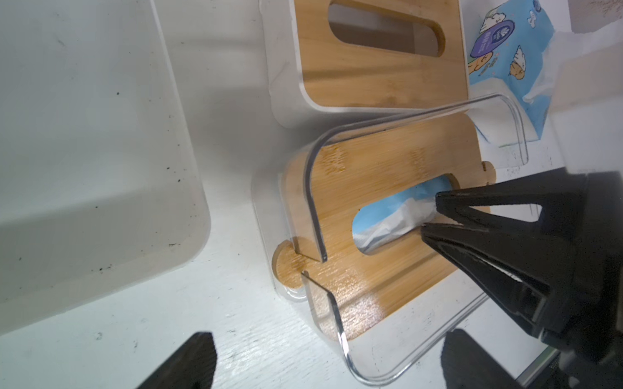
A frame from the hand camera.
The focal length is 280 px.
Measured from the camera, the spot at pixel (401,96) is 8 inches away.
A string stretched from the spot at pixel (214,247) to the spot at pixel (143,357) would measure 3 inches.
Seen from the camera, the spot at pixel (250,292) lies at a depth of 9 inches.
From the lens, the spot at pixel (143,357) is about 7 inches away.
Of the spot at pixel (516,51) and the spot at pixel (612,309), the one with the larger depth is the spot at pixel (516,51).
